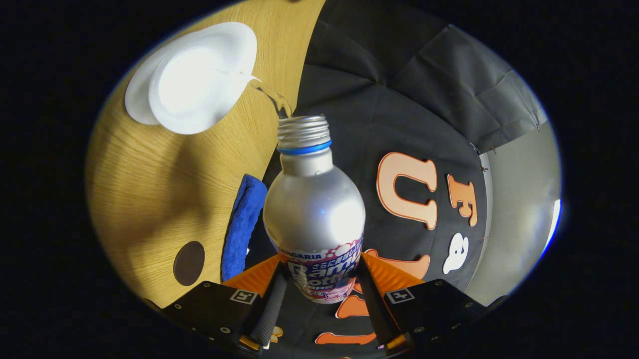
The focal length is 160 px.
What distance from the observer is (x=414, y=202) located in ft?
1.567

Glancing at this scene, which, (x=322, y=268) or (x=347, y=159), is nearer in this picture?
(x=322, y=268)

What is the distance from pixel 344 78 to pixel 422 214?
25.66 inches

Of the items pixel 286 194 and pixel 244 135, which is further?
pixel 244 135

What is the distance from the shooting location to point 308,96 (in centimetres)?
49.8

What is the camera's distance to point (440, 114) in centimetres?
54.8

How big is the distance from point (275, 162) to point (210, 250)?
33.3 cm

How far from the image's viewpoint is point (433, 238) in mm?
464

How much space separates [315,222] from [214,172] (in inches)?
8.18

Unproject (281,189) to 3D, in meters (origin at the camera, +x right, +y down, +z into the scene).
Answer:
(-0.019, 0.003, 0.077)

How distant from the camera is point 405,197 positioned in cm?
47.4

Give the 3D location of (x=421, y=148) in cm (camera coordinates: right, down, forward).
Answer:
(39.8, -15.5, 52.6)

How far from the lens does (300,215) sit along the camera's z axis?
69 mm

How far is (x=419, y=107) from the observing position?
543mm

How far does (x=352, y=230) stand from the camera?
76 millimetres

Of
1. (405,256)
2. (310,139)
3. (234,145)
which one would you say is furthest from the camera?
(405,256)

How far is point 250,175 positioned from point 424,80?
2.355 feet

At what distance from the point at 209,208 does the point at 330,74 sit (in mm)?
640

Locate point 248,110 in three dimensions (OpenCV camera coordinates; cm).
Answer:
(-12.2, -14.1, 22.6)

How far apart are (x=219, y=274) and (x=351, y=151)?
53.6 cm

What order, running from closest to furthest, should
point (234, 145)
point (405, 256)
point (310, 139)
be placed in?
1. point (310, 139)
2. point (234, 145)
3. point (405, 256)

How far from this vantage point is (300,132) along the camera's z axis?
6.8 cm
